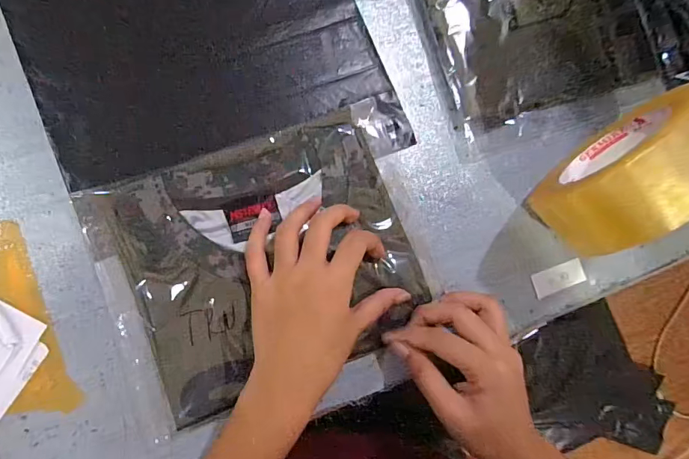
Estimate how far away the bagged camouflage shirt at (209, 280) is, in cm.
33.2
